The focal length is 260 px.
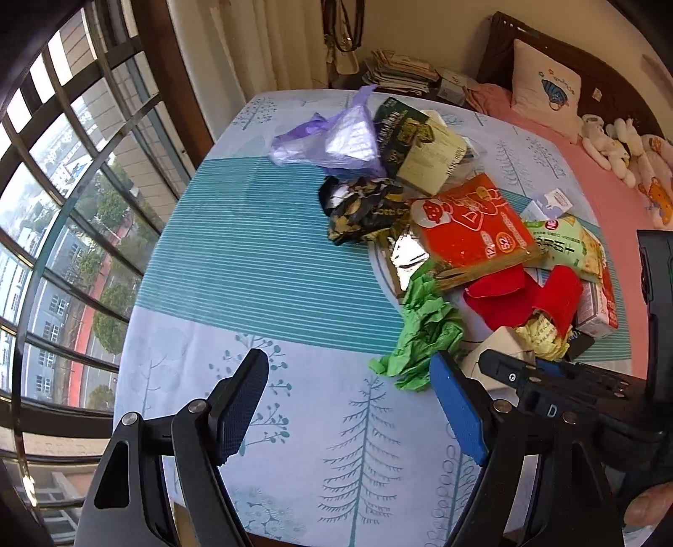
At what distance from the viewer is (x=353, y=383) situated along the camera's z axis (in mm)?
186

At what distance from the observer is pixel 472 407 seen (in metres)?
0.076

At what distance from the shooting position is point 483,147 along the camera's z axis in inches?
11.79

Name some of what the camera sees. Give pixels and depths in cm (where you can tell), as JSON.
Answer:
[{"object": "green paper", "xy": [424, 333], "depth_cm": 18.6}, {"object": "purple bag", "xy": [332, 139]}, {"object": "tree-print tablecloth", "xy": [344, 421], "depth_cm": 17.3}, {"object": "dark-and-cream bag", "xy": [416, 143], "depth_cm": 21.3}, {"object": "pink bed", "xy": [608, 203]}, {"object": "dark crumpled wrapper", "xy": [361, 211], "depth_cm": 21.3}]

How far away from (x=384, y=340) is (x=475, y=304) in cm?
8.9

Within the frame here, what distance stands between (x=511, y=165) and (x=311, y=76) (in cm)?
68.5

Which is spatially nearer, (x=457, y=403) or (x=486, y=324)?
(x=457, y=403)

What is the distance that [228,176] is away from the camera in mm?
282

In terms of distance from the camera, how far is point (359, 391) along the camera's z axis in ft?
0.601

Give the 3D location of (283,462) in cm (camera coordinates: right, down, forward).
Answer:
(-4.6, 13.2, 15.8)

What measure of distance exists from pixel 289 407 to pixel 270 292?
0.318ft

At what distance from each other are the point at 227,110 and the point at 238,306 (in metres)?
0.571

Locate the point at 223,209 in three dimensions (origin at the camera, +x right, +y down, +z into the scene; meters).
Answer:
(-0.136, -0.085, 0.259)

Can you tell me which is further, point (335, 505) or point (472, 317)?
point (472, 317)

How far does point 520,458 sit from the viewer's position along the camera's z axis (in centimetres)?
5.0

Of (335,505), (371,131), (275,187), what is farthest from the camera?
(275,187)

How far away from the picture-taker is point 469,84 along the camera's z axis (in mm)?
777

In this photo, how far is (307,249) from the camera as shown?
9.24 inches
